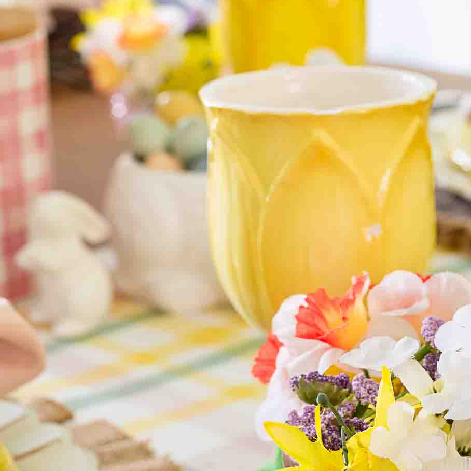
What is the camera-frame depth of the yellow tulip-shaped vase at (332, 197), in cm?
98.4
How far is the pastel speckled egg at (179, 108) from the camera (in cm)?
126.3
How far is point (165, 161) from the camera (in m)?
1.240
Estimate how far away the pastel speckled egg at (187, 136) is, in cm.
123.9
